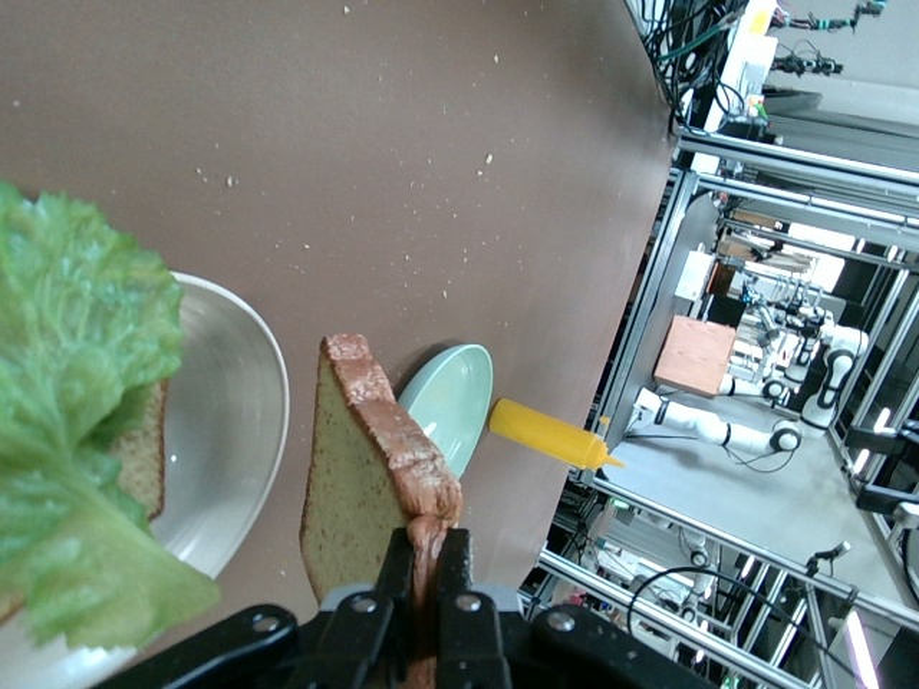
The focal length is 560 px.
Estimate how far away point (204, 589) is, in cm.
19.7
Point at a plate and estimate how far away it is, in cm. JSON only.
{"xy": [227, 398], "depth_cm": 28.6}
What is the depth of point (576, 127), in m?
0.65
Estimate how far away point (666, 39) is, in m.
0.85
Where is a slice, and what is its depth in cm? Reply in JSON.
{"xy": [378, 472], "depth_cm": 16.6}
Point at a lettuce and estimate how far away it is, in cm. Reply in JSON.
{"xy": [91, 333], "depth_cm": 16.1}
